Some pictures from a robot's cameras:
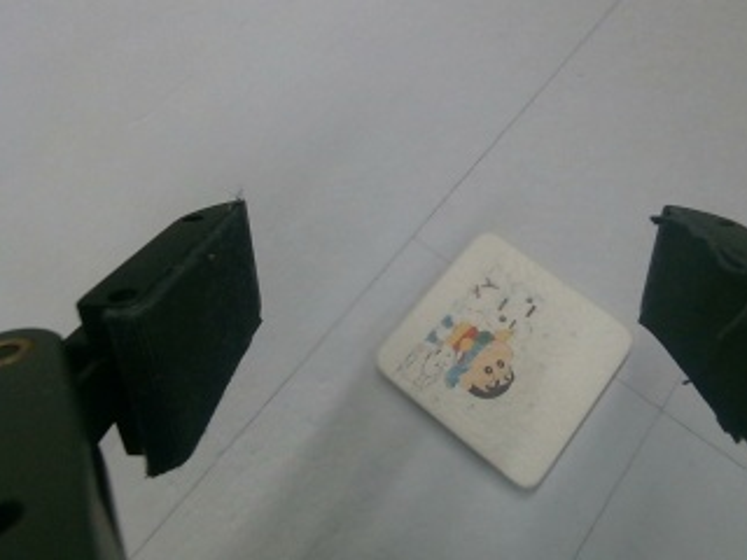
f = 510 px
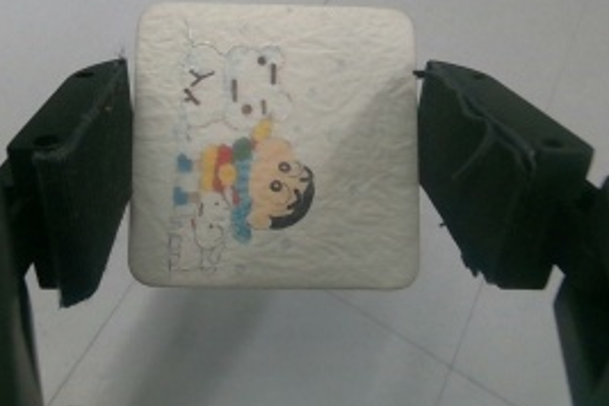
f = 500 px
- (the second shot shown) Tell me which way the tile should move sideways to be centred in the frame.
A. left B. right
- B. right
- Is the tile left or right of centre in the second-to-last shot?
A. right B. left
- A. right
